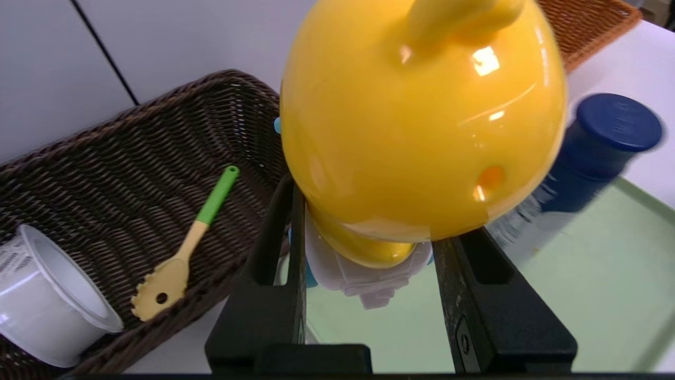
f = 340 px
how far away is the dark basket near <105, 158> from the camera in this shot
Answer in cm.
30.8
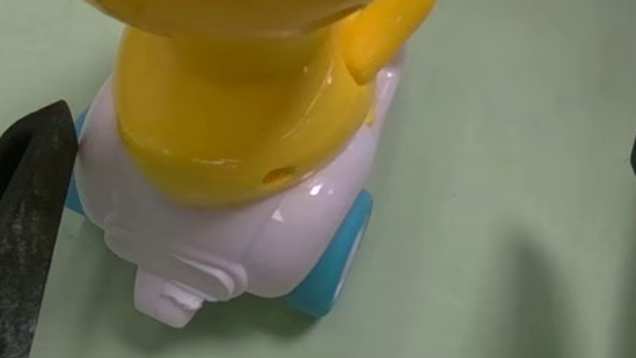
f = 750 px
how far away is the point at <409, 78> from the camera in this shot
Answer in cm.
16.9
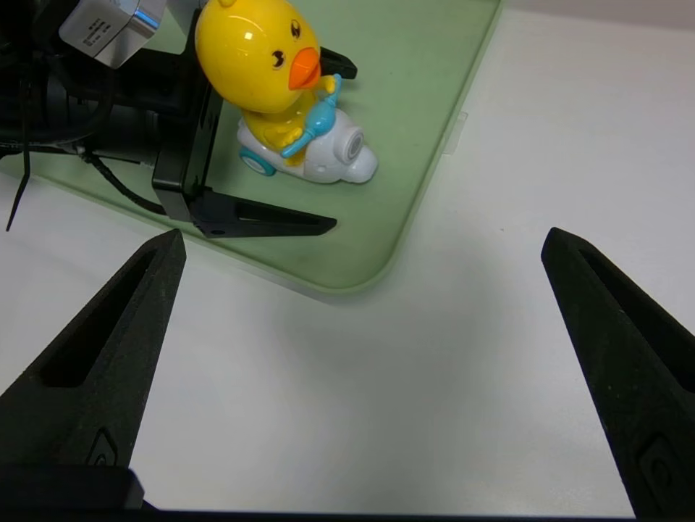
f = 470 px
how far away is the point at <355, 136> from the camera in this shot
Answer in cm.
26.3
